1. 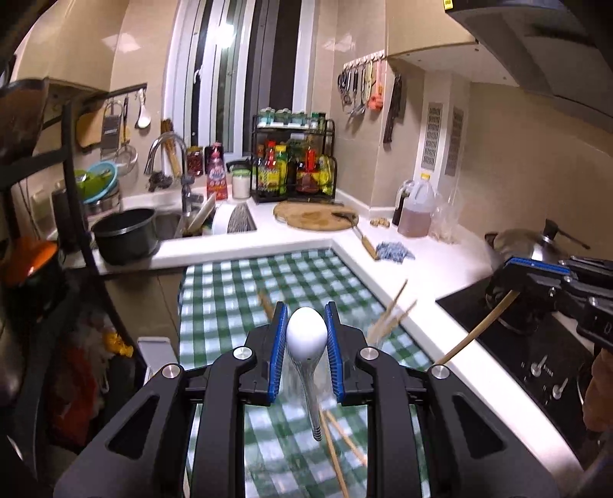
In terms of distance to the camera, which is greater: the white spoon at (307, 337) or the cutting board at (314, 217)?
The cutting board lies farther out.
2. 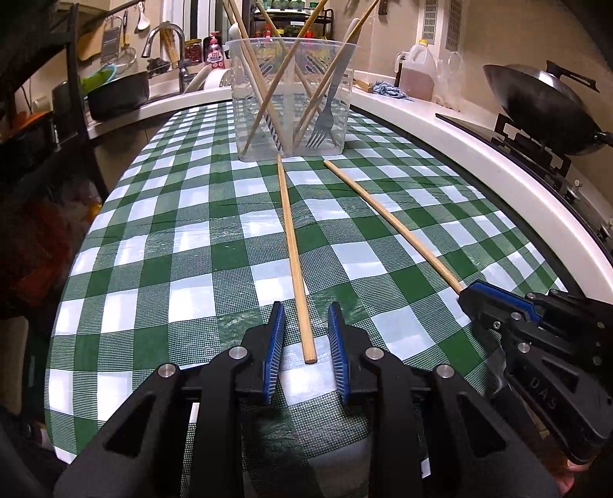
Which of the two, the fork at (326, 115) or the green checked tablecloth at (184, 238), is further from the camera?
My answer is the fork.
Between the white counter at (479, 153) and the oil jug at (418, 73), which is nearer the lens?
The white counter, by the look of it.
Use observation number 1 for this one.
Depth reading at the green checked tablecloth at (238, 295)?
The depth is 57.0 cm.
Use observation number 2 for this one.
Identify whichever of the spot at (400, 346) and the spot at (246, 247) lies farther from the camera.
The spot at (246, 247), it's more distant.
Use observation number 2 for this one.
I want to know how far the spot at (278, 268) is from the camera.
The camera is 15.3 cm from the spot at (278, 268).
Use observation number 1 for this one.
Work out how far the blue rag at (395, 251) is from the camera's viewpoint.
67.6 cm, roughly.
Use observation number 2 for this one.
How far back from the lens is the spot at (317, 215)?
Depth: 19.1 cm.
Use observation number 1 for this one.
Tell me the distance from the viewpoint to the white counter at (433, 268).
The depth is 65.1 cm.
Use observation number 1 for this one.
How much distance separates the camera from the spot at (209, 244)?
Close to 69.7 cm.
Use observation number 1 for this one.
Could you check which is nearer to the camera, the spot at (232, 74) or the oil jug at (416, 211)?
Pretty sure it's the oil jug at (416, 211).
